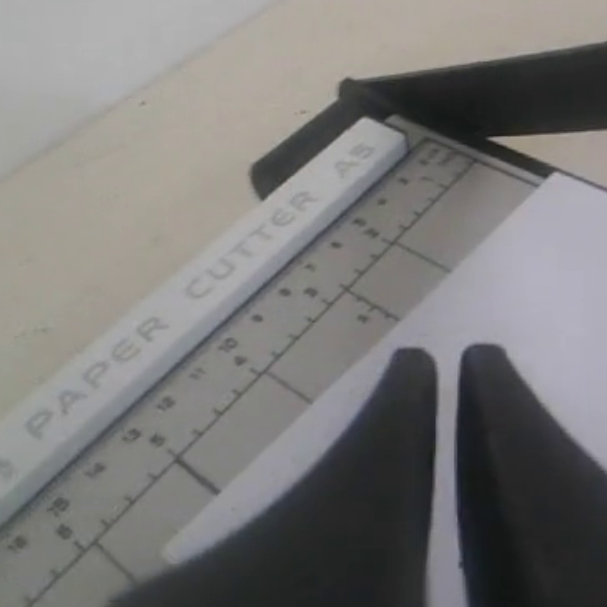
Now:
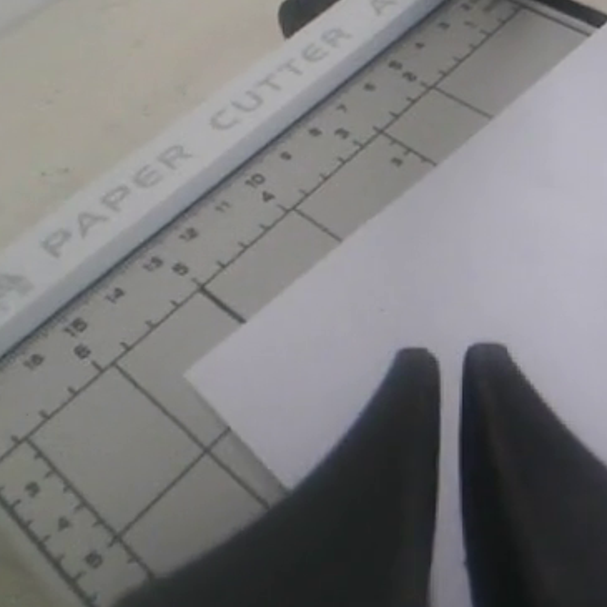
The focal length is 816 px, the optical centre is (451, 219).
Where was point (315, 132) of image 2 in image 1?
[285, 292]
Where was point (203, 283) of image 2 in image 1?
[179, 454]
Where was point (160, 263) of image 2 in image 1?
[138, 435]
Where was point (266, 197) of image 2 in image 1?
[239, 361]
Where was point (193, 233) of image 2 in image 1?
[169, 402]
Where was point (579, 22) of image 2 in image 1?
[528, 174]
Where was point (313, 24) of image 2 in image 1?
[281, 188]
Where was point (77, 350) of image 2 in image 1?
[60, 530]
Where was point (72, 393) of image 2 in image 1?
[55, 575]
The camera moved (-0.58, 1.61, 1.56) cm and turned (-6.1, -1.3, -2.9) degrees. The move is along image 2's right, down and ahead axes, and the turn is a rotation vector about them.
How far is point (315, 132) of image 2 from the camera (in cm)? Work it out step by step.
In image 1: (285, 292)
Lens distortion: small
With the camera's turn undone = (285, 292) rotated by (6.1, 1.3, 2.9) degrees = (303, 197)
Shift in y = 197 − 132 = 65 px
Pixels from centre = 197 − 219 = -22 px
Depth = (focal length × move down − pixels from centre × move ahead) ÷ shift = (816 × 1.61 − (-22) × 1.56) ÷ 65 = (1313.76 − (-34.32)) ÷ 65 = 1348.08 ÷ 65 = 20.7 cm
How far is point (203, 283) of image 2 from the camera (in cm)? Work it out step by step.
In image 1: (179, 454)
Lens distortion: small
With the camera's turn undone = (179, 454) rotated by (6.1, 1.3, 2.9) degrees = (197, 348)
Shift in y = 348 − 283 = 65 px
Pixels from centre = 348 − 219 = 129 px
Depth = (focal length × move down − pixels from centre × move ahead) ÷ shift = (816 × 1.61 − 129 × 1.56) ÷ 65 = (1313.76 − 201.24) ÷ 65 = 1112.52 ÷ 65 = 17.1 cm
